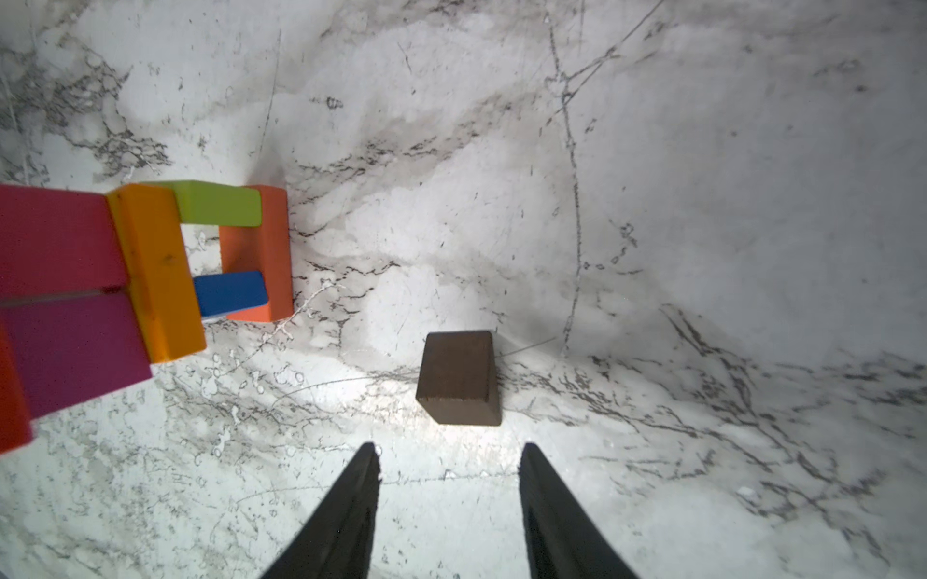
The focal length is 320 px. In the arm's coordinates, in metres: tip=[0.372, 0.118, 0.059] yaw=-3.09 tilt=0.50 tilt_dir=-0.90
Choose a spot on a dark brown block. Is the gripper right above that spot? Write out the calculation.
Dark brown block: at (458, 391)
Where the gripper would land: (470, 415)
Offset right in the image ≈ -0.003 m
Offset up in the image ≈ 0.010 m
Image right, in the arm's axes = (cos(yaw), sin(yaw)) = (cos(-3.09), sin(-3.09)) = (-0.999, -0.052)
Image up, in the arm's axes = (-sin(yaw), cos(yaw)) = (0.052, -0.999)
Move = offset right × image right + offset up × image up = -0.003 × (-0.999, -0.052) + 0.010 × (0.052, -0.999) = (0.004, -0.010) m
Target = tip + move = (0.372, 0.118) + (0.004, -0.010) = (0.376, 0.108) m
Distance to move = √(0.004² + (-0.010)²) = 0.011 m
Lined up (within 0.02 m)? 0.011 < 0.02, so yes
